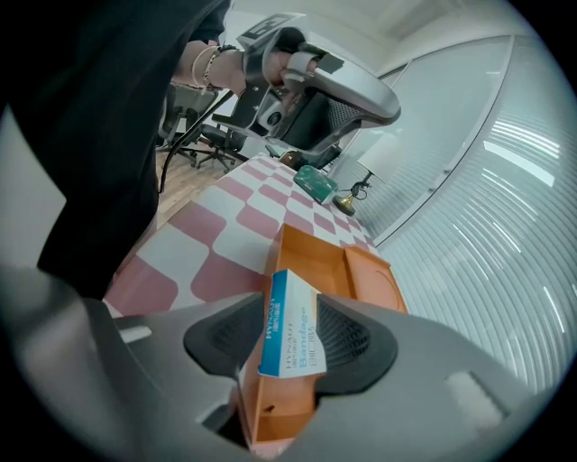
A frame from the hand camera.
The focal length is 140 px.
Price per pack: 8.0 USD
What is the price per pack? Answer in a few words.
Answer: 8.0 USD
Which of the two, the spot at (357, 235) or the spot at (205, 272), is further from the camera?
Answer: The spot at (357, 235).
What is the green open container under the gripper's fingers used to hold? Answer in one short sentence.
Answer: The open container under the fingers is orange, not green, and a small blue and white box is at it.
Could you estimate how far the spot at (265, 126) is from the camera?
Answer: Approximately 12.1 centimetres.
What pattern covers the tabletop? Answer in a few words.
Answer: Pink and white checks
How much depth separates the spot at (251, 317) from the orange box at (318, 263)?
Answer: Approximately 15.8 centimetres.
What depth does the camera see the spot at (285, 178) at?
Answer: Approximately 49.7 centimetres.
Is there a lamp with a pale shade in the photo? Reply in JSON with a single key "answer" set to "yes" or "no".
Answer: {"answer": "yes"}
